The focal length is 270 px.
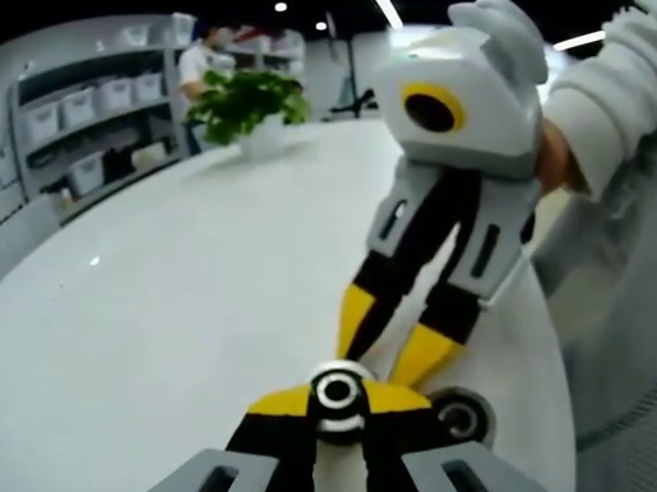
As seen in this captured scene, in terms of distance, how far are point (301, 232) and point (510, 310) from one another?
0.231m

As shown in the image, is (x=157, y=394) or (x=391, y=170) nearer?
(x=157, y=394)

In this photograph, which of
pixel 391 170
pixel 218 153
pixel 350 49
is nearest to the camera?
pixel 391 170

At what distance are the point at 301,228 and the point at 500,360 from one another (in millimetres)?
251

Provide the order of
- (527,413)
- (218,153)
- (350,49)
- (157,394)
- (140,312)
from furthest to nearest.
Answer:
1. (350,49)
2. (218,153)
3. (140,312)
4. (157,394)
5. (527,413)

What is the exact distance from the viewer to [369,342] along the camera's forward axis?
0.495 ft

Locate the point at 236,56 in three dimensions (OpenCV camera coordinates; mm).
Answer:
(-1147, -2395, 2661)

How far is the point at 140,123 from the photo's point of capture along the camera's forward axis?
2072 millimetres

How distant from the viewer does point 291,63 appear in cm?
364.7

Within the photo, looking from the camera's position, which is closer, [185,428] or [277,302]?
[185,428]

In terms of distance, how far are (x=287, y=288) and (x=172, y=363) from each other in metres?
0.113

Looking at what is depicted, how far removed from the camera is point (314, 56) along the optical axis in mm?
4256

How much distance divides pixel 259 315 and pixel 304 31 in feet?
18.595

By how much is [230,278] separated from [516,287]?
261 millimetres

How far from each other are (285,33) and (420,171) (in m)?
4.576

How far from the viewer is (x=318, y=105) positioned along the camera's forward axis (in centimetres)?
473.6

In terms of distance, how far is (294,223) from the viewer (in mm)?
336

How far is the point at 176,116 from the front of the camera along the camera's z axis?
189.6 centimetres

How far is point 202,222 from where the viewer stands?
0.383m

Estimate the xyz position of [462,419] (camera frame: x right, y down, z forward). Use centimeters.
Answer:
(6.2, 7.9, 9.5)

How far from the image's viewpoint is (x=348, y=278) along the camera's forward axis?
0.750 feet

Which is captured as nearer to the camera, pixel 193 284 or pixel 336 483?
pixel 336 483

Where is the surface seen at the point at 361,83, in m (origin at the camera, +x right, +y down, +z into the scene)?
(0.600, -3.015, 4.350)
